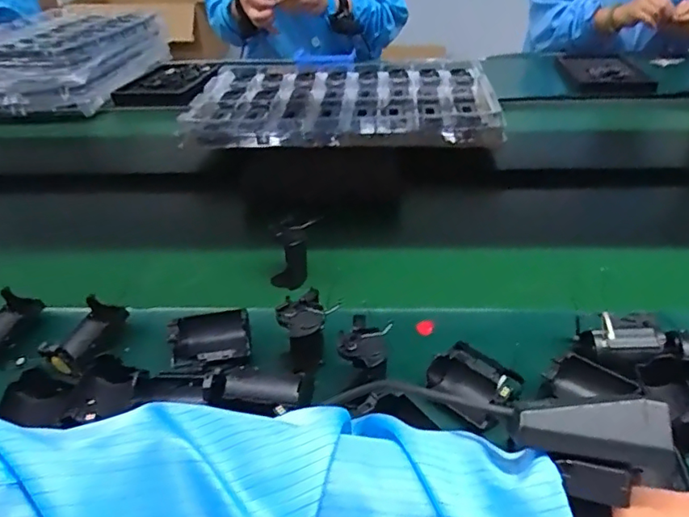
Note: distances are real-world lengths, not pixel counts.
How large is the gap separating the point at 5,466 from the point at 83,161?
858 mm

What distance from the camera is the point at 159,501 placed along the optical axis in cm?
23.6

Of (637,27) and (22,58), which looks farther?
(637,27)

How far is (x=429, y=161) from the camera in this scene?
0.808 metres

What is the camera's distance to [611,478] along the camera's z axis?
0.787 feet

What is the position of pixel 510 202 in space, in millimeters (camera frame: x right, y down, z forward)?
(238, -81, 786)

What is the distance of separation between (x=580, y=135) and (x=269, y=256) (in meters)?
0.619

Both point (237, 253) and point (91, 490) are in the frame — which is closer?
point (91, 490)

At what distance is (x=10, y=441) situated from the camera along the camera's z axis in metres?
0.219

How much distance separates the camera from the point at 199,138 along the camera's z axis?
2.944 ft

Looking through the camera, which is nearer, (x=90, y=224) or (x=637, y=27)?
(x=90, y=224)

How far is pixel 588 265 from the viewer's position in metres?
0.628

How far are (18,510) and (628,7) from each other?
4.608 feet

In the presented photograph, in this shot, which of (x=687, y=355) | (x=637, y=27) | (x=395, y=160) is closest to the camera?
(x=687, y=355)

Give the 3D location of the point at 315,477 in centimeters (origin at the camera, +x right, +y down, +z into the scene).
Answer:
(-1.3, 9.9, 25.5)

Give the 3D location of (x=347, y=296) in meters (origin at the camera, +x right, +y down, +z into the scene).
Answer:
(0.004, 0.044, 0.643)

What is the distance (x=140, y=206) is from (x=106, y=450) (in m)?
0.701

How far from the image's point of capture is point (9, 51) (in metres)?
1.141

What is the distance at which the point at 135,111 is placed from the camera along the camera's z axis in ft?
3.849

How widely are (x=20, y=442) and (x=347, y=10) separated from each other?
3.988ft

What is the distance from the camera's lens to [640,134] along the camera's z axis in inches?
39.28

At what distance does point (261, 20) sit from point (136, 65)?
13.84 inches

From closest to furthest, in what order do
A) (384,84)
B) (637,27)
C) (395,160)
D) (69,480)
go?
(69,480) → (395,160) → (384,84) → (637,27)
